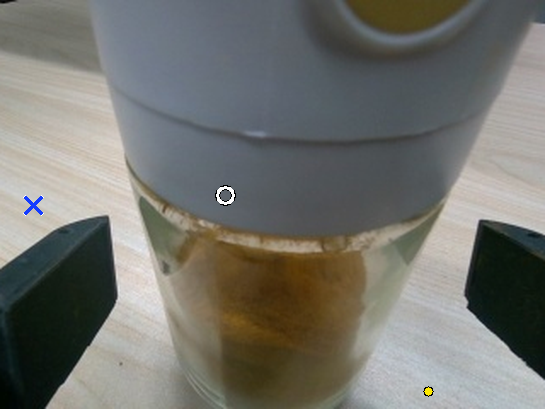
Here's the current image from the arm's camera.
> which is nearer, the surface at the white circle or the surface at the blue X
The surface at the white circle.
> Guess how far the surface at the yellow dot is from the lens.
~137 millimetres.
